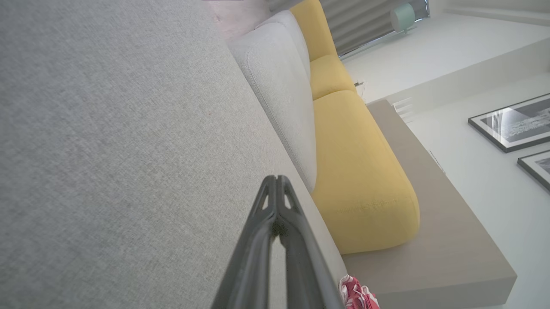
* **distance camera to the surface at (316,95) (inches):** 67.2
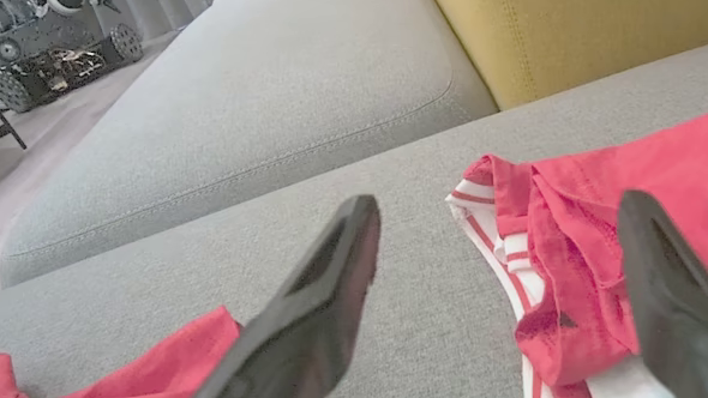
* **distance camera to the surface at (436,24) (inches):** 32.5
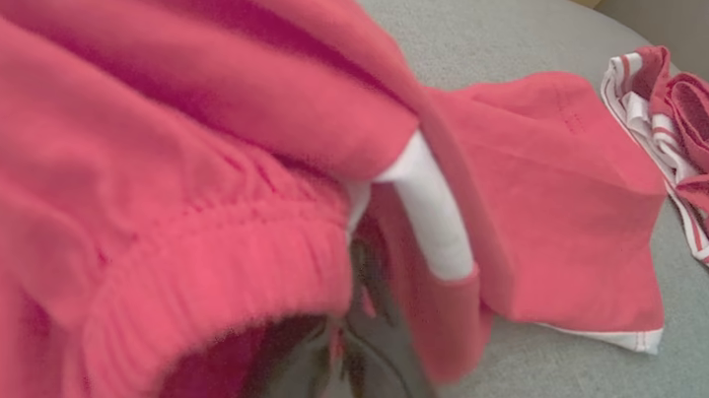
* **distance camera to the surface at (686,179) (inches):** 11.3
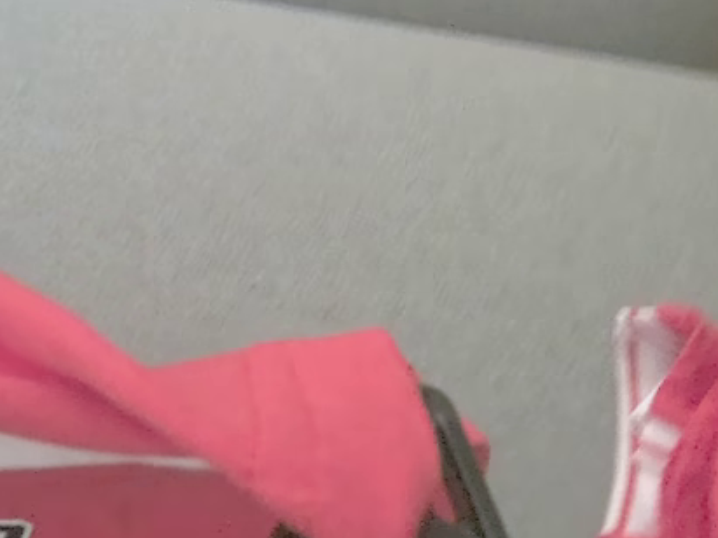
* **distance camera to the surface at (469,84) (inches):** 19.3
